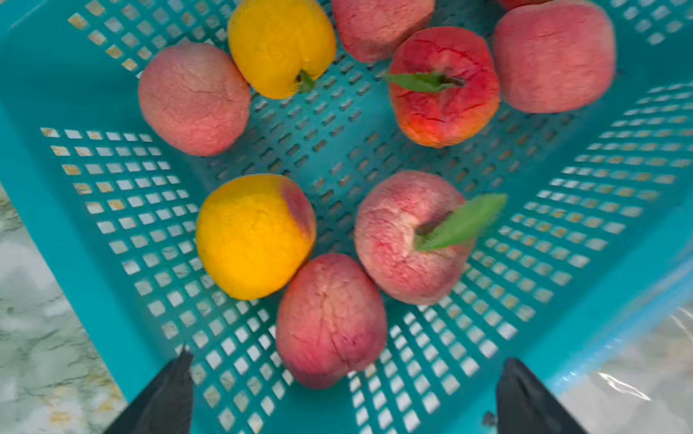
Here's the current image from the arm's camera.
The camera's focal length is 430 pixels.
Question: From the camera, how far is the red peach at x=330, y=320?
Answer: 0.227 meters

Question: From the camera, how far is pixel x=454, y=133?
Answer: 0.232 meters

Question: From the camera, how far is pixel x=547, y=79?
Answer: 0.228 meters

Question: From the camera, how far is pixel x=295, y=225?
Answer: 0.234 meters

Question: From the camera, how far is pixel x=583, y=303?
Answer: 0.182 meters

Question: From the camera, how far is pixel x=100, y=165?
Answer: 0.219 meters

